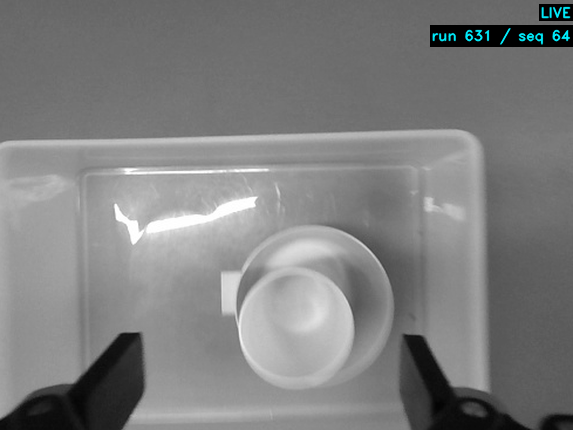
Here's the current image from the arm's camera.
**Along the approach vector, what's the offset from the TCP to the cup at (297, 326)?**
Around 14.7 centimetres.

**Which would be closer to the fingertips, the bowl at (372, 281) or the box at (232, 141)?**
The box.

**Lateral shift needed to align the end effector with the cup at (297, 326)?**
0.8 centimetres right.

